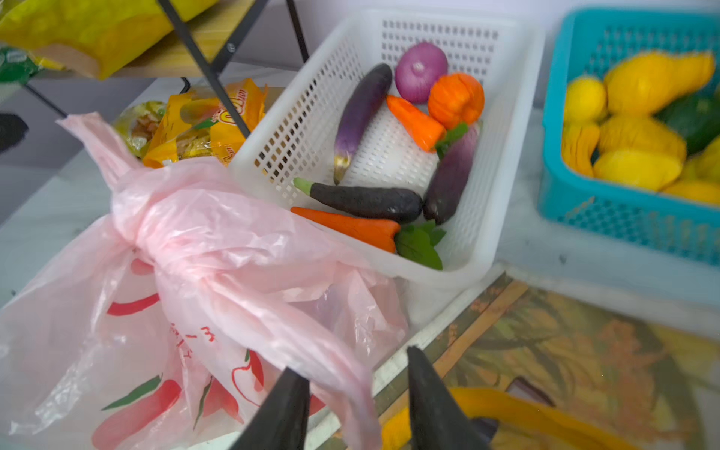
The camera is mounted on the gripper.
To place the eggplant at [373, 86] at the teal basket at [651, 219], would a person move it down or up in the picture? Down
Which lateral side of the teal basket at [651, 219], as seen in the photo, are the fingertips on? Left
Which direction, right or left, gets the eggplant over to the teal basket at [651, 219]? Right
Would 0.1 m of travel straight ahead put the fingertips further forward than the teal basket at [651, 219]? No
Say the robot moves its gripper 0.2 m forward in the direction it's pointing. Would the fingertips end up past where they'd be level with the eggplant? No
